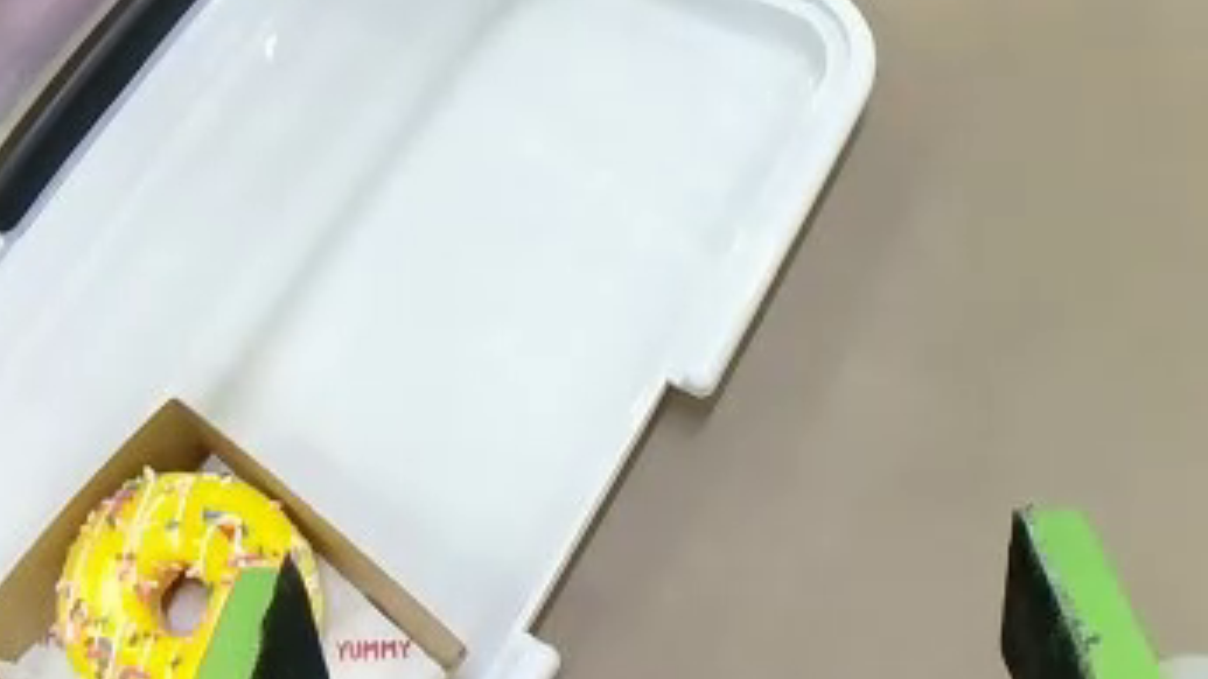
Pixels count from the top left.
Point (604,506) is 0mm above the table.
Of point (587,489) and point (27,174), point (587,489) is lower.
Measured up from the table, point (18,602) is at 28mm.
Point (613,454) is 20mm above the table.
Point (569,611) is 0mm above the table.
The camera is 431mm above the table.
